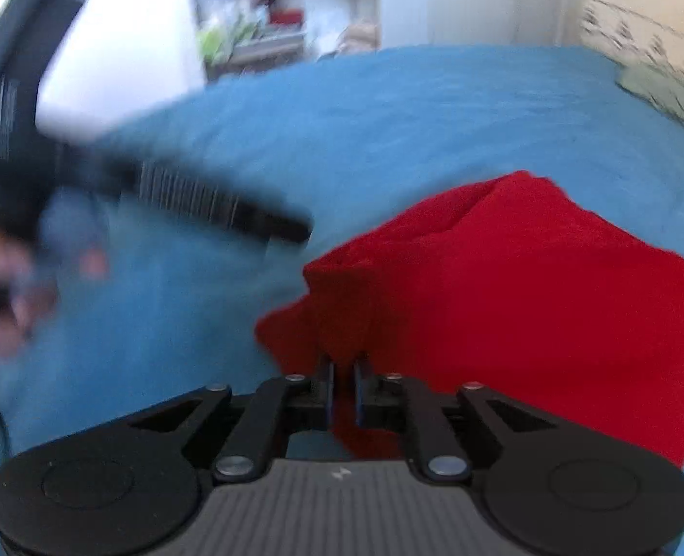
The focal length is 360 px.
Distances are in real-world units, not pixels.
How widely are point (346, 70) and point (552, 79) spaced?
53.3 centimetres

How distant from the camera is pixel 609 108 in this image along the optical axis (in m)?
0.60

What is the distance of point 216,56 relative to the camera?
0.82 meters

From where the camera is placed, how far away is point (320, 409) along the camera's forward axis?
8.9 centimetres

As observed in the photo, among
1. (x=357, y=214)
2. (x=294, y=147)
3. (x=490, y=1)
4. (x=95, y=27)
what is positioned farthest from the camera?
(x=490, y=1)

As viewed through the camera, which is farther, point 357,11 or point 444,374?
point 357,11

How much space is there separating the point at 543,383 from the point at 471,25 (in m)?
1.18

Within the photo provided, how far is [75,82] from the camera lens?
78.1 cm

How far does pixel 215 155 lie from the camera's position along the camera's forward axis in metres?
0.32

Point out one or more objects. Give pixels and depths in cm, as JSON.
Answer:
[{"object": "red garment", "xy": [528, 291], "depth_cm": 17.5}]

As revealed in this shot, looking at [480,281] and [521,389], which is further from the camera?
[480,281]

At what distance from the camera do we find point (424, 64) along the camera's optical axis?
56.8 centimetres

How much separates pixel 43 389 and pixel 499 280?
266 millimetres

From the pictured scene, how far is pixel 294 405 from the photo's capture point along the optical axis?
0.291 feet

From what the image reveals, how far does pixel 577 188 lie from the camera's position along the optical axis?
0.32 m

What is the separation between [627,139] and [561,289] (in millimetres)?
574

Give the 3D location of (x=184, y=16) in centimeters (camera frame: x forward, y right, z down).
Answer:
(84.0, -50.1, -84.1)

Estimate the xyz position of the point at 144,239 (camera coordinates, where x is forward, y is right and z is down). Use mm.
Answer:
(236, -146, -29)
